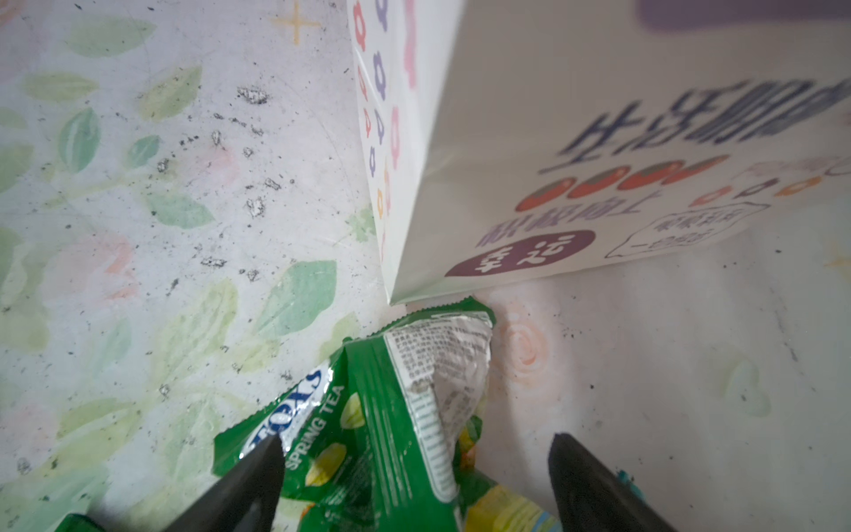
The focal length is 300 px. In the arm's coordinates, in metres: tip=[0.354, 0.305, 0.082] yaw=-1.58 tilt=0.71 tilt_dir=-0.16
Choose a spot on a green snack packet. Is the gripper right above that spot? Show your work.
Green snack packet: pixel (391, 414)
Going straight down, the gripper lands at: (413, 453)
Error right in the picture ~ -0.007 m
Error up in the picture ~ 0.011 m
Picture right, in the arm's axes = (cos(yaw), sin(yaw)) = (cos(-1.58), sin(-1.58)) = (-0.009, -1.000)
Picture up, in the arm's axes = (-sin(yaw), cos(yaw)) = (1.000, -0.009)
Move = error right * picture right + error up * picture up = -0.007 * (-0.009, -1.000) + 0.011 * (1.000, -0.009) = (0.011, 0.007) m
Target = tip + move = (0.354, 0.305) + (0.011, 0.007) = (0.365, 0.312) m
Length of the move = sqrt(0.011**2 + 0.007**2) = 0.013 m
Lined up (within 0.02 m)? 0.013 < 0.02, so yes
